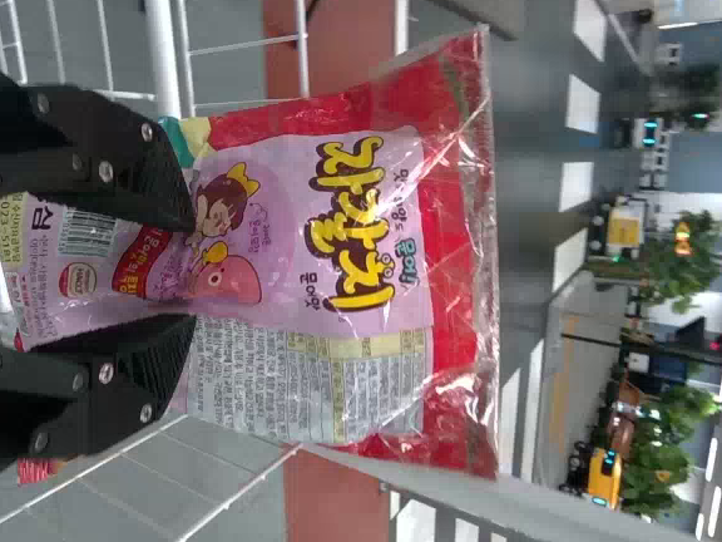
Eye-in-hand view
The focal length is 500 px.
Guess how far point <523, 257> is from the lens.
A: 438 centimeters
B: 225 centimeters
A
Report the depth value at point <399, 354>.
A: 39 centimeters
B: 9 centimeters
C: 19 centimeters
D: 81 centimeters
C
How far is point <464, 60> from where the picture was taken?
A: 18 centimeters
B: 56 centimeters
C: 98 centimeters
D: 32 centimeters
A
So how far away from us is point <450, 330> in this picture?
A: 19 centimeters
B: 33 centimeters
A
Is point <335, 395> nearer to the camera than point <599, 114>, or the other way round?
A: point <599, 114>
B: point <335, 395>
B
